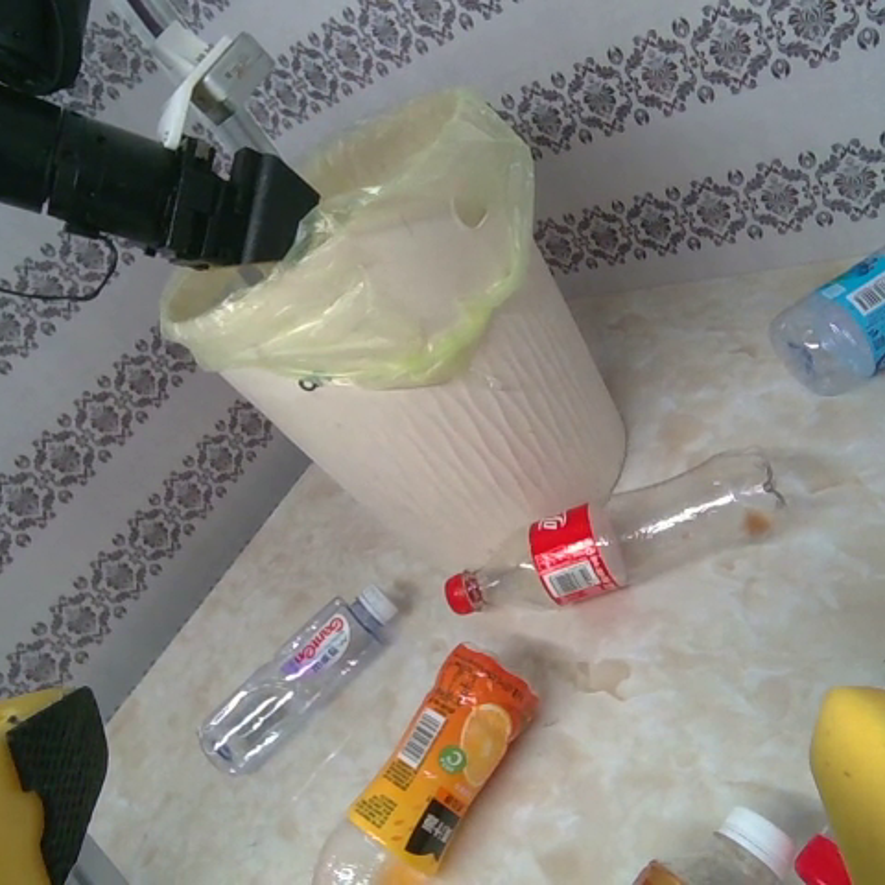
Operator: Identify whether the orange juice bottle seen at column 436, row 734 is left or right of the gripper in the image.
Robot: Left
Operator: Would moving the gripper 0.2m in its pointing direction leave it still before the orange juice bottle seen at column 436, row 734? Return a boolean.
Robot: True
Operator: Where do I need to move, side to side and up and down, to be pointing at the white cap seen at column 751, row 843 (m)?
Robot: Right by 0.130m and down by 0.218m
Operator: What's the along-axis gap between the gripper tips and the white cap seen at column 751, row 843 (m)?
Robot: 0.138m
Operator: How far do you have to raise or lower the gripper, in its own frame, to point straight at the orange juice bottle seen at column 436, row 734 (m)?
Robot: Down by 0.266m
